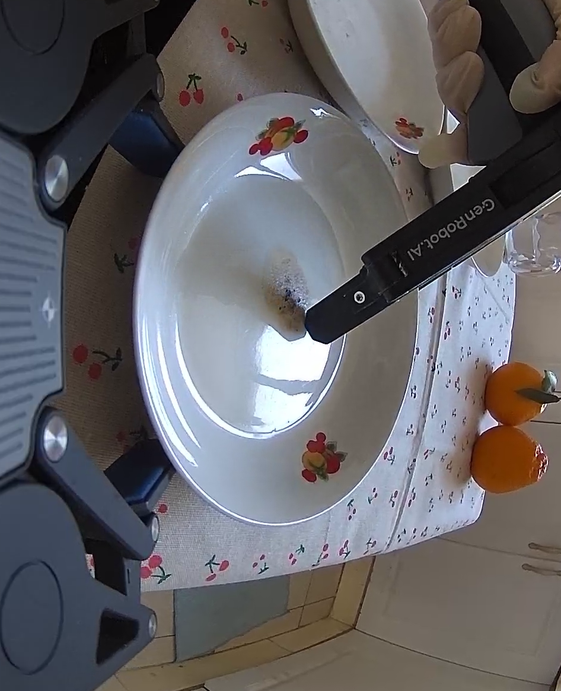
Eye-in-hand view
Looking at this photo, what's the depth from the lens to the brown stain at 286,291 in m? Around 0.195 m.
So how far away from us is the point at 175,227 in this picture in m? About 0.139 m from the camera.
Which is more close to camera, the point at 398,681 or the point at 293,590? The point at 398,681 is closer.
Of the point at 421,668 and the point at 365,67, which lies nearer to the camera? The point at 365,67 is the nearer one.
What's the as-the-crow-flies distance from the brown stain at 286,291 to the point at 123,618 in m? About 0.149 m, straight-line.
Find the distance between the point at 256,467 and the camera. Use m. Around 0.168 m.
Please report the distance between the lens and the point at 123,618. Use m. Around 0.075 m.
